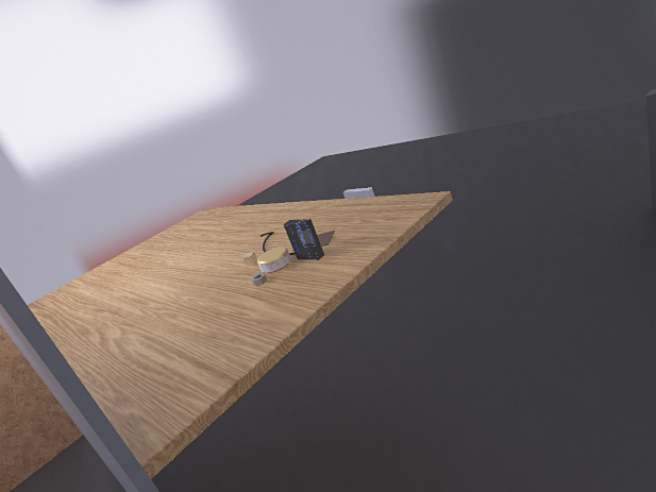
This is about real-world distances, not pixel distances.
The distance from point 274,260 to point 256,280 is 2.8 inches.
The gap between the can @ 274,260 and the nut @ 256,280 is 0.9 inches.
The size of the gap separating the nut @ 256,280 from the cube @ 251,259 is 4.8 inches.
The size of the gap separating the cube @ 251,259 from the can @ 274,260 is 2.0 inches.
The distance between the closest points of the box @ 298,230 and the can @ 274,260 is 0.7 inches.
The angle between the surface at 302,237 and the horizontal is 90°.
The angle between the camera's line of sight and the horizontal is 21°.
